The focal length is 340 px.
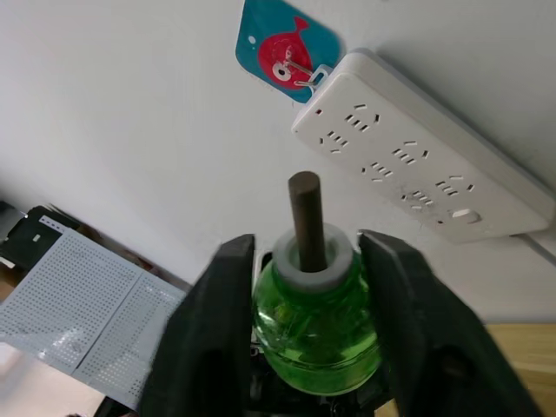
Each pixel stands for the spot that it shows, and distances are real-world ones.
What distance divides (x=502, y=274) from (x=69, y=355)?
1.448 m

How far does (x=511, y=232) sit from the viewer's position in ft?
0.851

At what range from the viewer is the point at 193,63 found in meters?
0.312

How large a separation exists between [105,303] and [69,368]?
25.6cm

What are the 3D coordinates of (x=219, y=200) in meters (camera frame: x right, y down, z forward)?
(-0.098, -0.009, 0.562)

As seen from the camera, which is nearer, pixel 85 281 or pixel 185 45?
pixel 185 45

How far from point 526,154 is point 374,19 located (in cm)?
13.8

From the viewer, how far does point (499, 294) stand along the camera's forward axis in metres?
0.395

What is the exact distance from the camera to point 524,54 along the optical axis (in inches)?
7.29

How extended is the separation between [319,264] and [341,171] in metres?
0.266

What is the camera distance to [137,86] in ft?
1.275

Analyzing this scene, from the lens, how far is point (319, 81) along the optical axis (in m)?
0.252

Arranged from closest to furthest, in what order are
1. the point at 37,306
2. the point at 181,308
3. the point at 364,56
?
the point at 181,308 → the point at 364,56 → the point at 37,306

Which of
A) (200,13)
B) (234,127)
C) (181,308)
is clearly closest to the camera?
(181,308)

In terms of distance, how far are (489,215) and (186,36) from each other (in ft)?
0.937

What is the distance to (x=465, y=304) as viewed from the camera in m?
0.068

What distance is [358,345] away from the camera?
3.62 inches

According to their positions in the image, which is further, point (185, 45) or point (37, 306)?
point (37, 306)

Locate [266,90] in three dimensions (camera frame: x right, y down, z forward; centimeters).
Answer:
(-1.1, -10.1, 29.6)

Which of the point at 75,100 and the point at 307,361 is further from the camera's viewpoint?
the point at 75,100

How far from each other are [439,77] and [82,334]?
58.21 inches

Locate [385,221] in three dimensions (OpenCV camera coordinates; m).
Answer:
(0.120, 0.018, 0.381)

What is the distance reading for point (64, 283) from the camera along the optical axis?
1296 mm
